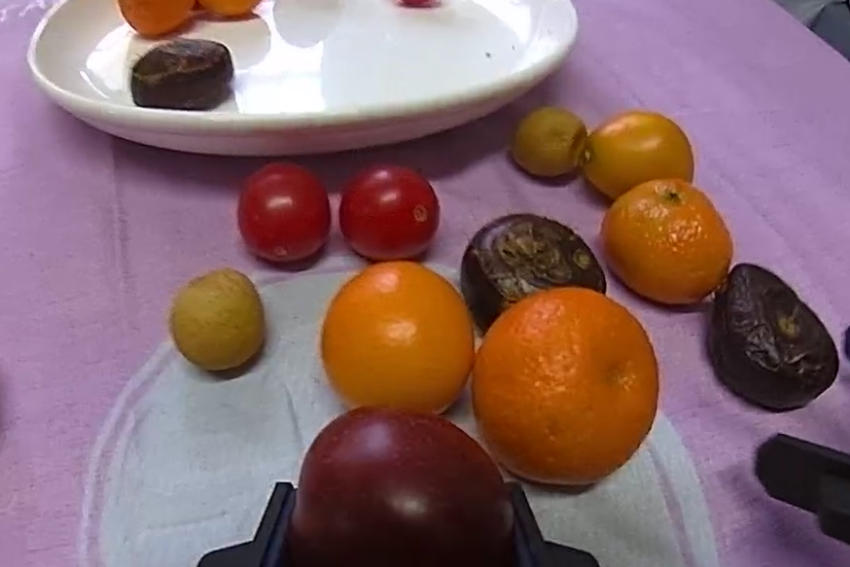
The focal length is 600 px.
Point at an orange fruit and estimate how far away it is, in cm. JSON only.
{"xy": [563, 386], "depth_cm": 11.9}
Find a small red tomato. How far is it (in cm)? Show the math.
Position in the image: (391, 211)
Endpoints: (338, 212), (439, 212)
Apparent size = 439 − 338 = 101 px
True size ≈ 2.9 cm
Depth = focal length × true size / apparent size = 600 × 2.9 / 101 = 17.2 cm
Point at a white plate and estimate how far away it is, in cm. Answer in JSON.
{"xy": [347, 66], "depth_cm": 24.0}
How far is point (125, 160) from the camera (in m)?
0.204
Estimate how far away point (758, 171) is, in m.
0.225
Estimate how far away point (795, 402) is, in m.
0.148
